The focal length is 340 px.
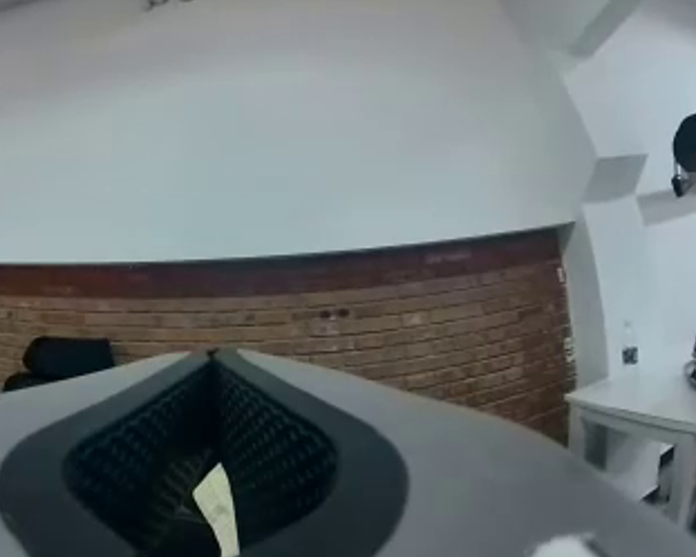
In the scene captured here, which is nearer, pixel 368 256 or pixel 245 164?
pixel 245 164

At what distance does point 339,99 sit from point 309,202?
0.498 m

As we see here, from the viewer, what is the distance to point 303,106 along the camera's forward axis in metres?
1.326

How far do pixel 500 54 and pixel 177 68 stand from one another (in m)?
1.679

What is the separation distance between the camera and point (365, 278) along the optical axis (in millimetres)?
1423

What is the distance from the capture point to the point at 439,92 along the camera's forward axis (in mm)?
1479

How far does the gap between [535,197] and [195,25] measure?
1.822 m

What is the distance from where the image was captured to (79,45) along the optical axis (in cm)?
108.1

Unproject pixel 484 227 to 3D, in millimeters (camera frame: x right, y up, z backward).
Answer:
(569, 191, -1452)

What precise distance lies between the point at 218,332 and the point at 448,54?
168.8cm

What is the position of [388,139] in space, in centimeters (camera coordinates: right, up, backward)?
(19.3, 56.8, -139.5)

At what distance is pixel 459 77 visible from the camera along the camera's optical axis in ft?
4.973

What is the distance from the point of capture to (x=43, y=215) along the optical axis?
1.030 m

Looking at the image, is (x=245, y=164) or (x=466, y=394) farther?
(x=466, y=394)

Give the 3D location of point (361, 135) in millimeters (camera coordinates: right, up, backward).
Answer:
(81, 587, -1371)

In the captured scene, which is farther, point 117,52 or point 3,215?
point 117,52

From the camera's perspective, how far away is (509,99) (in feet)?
5.128

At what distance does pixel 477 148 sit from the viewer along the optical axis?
4.868 feet

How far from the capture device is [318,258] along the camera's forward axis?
1.387 meters

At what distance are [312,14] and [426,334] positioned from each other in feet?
5.198

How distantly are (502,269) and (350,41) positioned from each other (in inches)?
49.45
